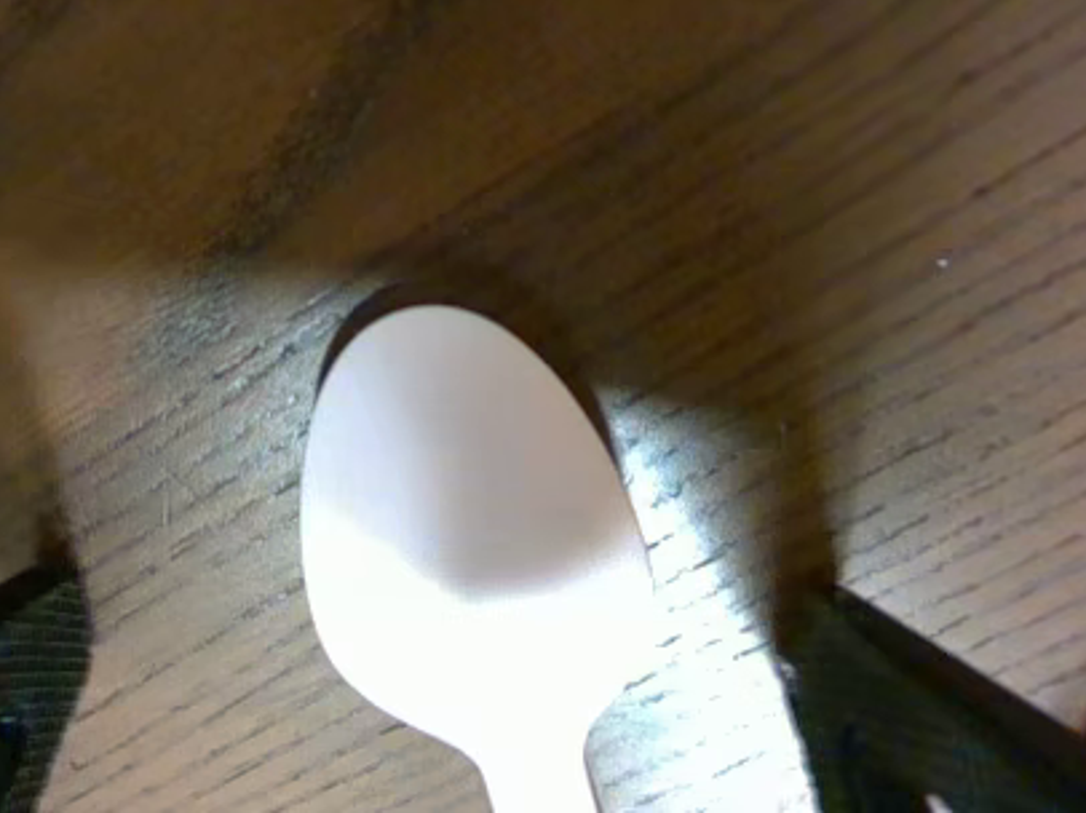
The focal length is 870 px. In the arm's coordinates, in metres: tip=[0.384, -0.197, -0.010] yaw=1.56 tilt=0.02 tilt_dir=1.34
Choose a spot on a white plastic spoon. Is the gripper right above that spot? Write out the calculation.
White plastic spoon: pixel (477, 576)
Spot straight below the gripper: (428, 646)
Error right in the picture: about 0.005 m
Error up in the picture: about 0.011 m
Picture right, in the arm's axes = (cos(yaw), sin(yaw)) = (cos(1.56), sin(1.56)) = (0.011, 1.000)
Picture up, in the arm's axes = (-sin(yaw), cos(yaw)) = (-1.000, 0.011)
Move = error right * picture right + error up * picture up = 0.005 * (0.011, 1.000) + 0.011 * (-1.000, 0.011) = (-0.011, 0.005) m
Target = tip + move = (0.384, -0.197) + (-0.011, 0.005) = (0.373, -0.192) m
Length of the move = sqrt((-0.011)^2 + 0.005^2) = 0.012 m
Lined up (within 0.02 m)? 0.012 < 0.02, so yes
